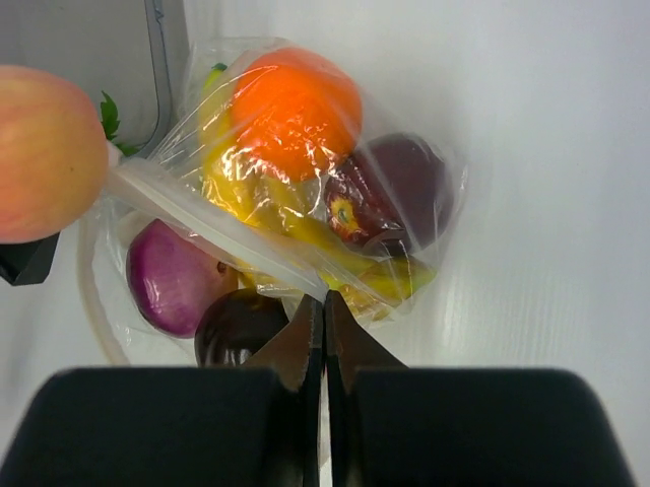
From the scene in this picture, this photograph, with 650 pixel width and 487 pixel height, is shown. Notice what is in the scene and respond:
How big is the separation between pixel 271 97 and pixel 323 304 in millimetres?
135

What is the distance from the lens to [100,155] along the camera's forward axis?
184 millimetres

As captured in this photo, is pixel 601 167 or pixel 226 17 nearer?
pixel 601 167

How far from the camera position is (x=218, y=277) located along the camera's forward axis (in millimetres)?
228

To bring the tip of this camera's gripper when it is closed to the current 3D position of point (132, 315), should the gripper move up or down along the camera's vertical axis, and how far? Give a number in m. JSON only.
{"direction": "down", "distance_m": 0.040}

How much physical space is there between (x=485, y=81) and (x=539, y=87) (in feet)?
0.125

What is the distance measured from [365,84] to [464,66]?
76 millimetres

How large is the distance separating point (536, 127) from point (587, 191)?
58 millimetres

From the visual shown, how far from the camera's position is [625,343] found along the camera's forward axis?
0.267 metres

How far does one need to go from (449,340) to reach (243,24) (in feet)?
1.014

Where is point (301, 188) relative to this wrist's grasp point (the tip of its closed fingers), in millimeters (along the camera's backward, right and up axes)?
(-68, -13, 52)

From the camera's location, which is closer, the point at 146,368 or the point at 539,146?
the point at 146,368

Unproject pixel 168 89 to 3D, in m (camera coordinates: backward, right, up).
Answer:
(-0.350, -0.143, 0.140)

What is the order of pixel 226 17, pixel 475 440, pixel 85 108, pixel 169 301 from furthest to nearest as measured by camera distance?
pixel 226 17 → pixel 169 301 → pixel 85 108 → pixel 475 440

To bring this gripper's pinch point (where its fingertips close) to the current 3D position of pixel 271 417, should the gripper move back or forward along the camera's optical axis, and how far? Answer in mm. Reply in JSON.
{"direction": "back", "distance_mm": 112}

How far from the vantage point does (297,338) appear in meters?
0.096

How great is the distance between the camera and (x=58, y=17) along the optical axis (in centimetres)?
37.8

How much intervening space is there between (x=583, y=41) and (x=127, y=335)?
1.420ft

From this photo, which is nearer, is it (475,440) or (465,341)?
(475,440)

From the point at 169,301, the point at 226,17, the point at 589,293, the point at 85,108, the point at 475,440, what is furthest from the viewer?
the point at 226,17

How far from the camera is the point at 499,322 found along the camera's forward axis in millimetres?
285

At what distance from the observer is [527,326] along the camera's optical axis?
0.281m

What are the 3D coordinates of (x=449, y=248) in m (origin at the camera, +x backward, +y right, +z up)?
(-0.294, 0.089, 0.000)

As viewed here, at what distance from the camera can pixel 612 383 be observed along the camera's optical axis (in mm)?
268

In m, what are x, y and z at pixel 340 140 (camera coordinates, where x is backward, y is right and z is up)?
(-0.215, 0.006, 0.058)

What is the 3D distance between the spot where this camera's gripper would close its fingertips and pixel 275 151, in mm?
100

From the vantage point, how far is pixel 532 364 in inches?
10.97
